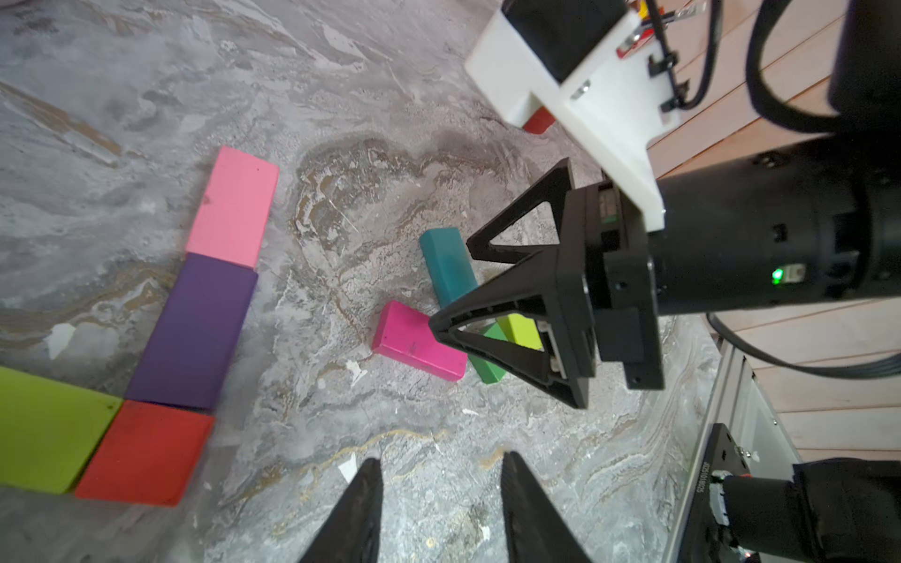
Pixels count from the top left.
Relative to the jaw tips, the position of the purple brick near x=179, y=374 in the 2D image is higher.
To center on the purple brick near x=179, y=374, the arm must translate left.
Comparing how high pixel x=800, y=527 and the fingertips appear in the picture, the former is lower.
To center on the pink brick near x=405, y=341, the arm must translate left.
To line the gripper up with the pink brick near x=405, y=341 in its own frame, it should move 2.1cm left and 2.1cm down.
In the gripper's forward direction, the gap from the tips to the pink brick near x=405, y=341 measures 8.9cm.
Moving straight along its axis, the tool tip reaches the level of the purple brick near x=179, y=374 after 3.6cm.
